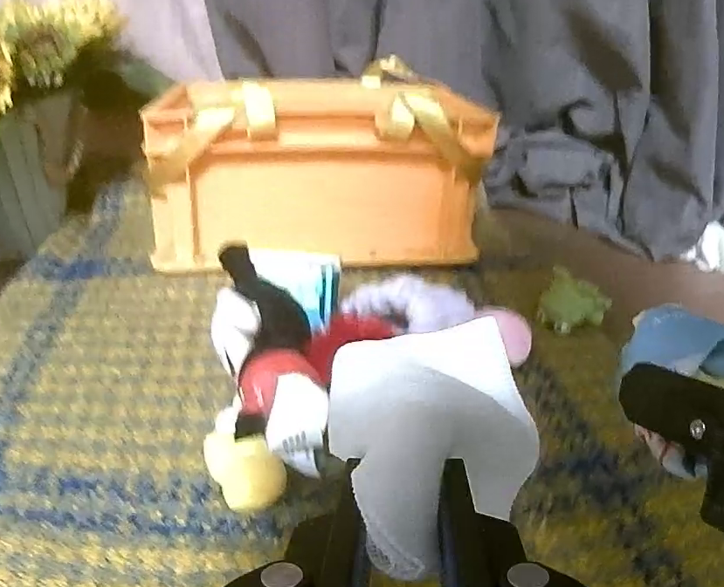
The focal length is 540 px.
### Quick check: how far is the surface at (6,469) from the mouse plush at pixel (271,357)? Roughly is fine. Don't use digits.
seventeen centimetres

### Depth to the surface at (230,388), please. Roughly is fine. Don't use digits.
thirty-two centimetres

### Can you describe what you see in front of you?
An orange bin with yellow ribbons tied to it stands on a patterned woven cloth, with a plush toy and other soft items lying in front of it. My gripper is holding a piece of white cloth. Grey fabric hangs in the background, and yellow flowers stand in a pot on the left.

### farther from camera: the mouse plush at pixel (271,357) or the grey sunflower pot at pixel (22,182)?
the grey sunflower pot

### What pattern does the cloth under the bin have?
It has a yellowish woven pattern crossed by blue stripes.

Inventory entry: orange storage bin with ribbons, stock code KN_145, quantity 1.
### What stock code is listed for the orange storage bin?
KN_145

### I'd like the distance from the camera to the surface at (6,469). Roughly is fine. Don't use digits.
twenty-four centimetres

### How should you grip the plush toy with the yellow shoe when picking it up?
Gently, around its soft body

